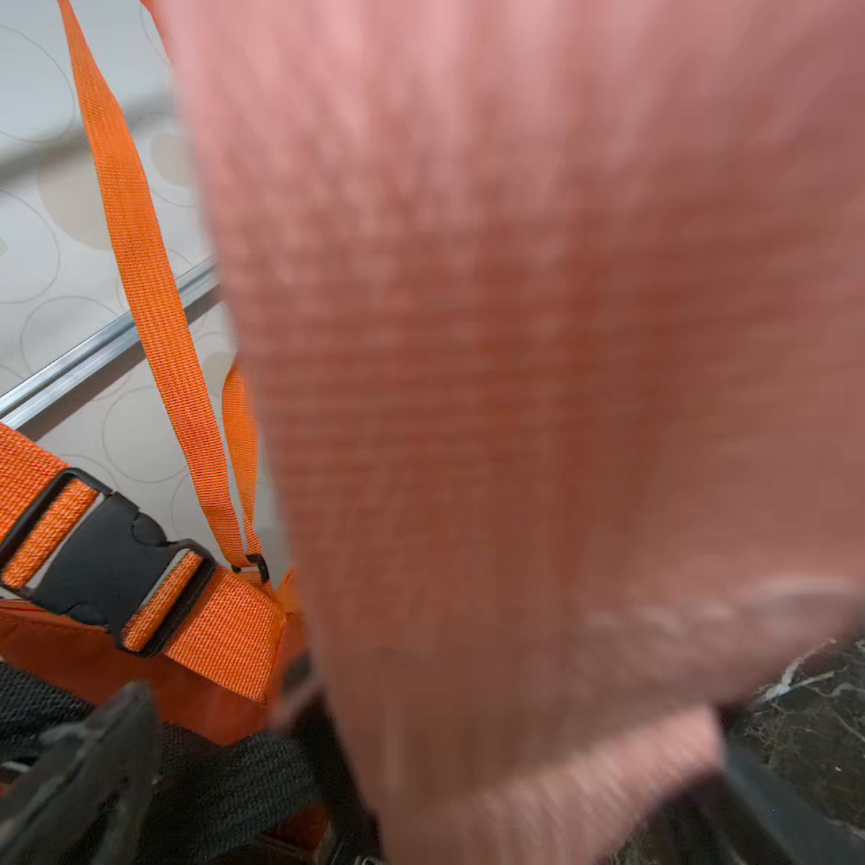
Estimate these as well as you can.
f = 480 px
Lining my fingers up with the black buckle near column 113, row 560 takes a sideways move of 106 mm to the left.
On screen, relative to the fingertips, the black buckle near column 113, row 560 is higher.
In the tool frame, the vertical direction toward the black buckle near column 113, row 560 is down.
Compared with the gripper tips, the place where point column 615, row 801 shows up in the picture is lower.
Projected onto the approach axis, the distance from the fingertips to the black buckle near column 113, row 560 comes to 78 mm.
